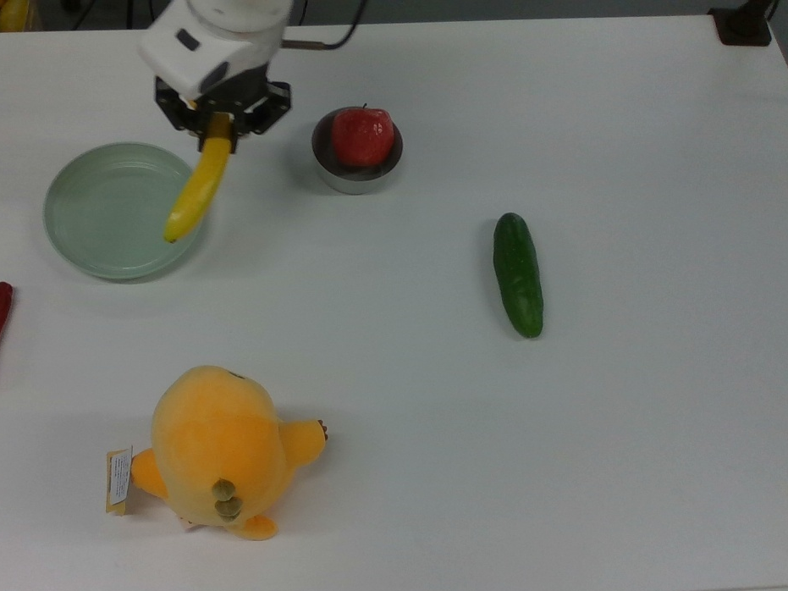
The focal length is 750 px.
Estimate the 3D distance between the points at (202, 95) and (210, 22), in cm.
13.0
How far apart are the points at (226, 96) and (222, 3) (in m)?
0.12
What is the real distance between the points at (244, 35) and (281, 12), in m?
0.04
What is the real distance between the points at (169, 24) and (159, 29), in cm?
0.9
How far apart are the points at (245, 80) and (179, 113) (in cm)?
10.7
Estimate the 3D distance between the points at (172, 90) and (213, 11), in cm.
14.9
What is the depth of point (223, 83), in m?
0.67
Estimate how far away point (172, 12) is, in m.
0.61
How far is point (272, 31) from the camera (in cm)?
61.8
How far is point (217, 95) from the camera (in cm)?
69.0
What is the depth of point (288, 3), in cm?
61.0
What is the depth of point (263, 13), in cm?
59.3
